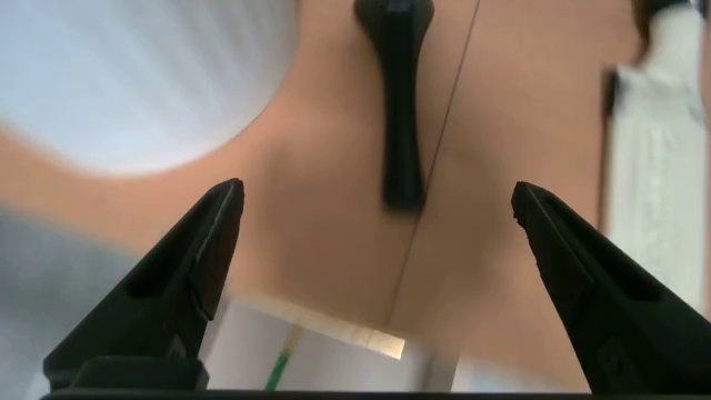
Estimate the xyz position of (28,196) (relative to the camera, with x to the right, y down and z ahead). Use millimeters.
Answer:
(-177, -1, 199)

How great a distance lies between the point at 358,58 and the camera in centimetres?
22.6

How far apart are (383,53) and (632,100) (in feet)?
0.486

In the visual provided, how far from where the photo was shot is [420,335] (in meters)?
0.180

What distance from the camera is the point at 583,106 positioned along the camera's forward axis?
226mm

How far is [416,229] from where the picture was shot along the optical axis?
19.6cm

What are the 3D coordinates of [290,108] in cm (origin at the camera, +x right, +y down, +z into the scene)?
(-3.7, -5.3, 21.4)

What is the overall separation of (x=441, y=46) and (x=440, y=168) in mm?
86

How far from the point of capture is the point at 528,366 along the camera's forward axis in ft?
0.579

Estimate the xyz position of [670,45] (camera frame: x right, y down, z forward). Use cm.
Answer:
(20.1, -9.8, 23.2)

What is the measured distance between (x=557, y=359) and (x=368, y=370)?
9.2cm

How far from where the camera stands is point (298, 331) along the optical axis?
18.1 centimetres

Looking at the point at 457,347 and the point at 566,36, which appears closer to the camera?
the point at 457,347

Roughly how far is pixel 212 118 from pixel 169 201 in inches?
1.99

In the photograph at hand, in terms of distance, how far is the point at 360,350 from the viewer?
178 mm

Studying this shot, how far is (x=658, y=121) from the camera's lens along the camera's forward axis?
0.214 m

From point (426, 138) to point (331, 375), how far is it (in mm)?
137

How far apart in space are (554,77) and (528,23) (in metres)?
0.046

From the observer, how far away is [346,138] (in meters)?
0.210
